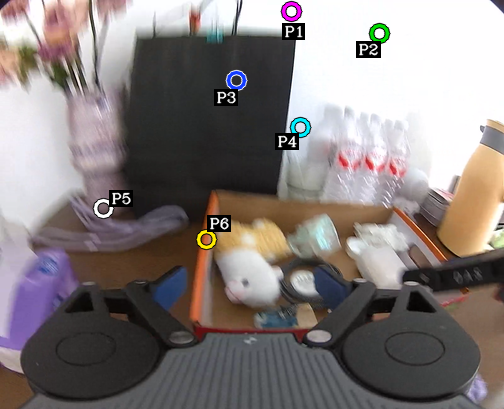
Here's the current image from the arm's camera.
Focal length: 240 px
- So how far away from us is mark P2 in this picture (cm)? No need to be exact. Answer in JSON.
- {"answer_cm": 33}
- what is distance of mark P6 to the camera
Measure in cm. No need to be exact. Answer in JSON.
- {"answer_cm": 26}
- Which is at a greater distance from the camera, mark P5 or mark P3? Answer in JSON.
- {"answer": "mark P5"}
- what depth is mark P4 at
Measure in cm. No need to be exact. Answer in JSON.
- {"answer_cm": 45}
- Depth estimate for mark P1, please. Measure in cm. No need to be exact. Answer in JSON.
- {"answer_cm": 32}
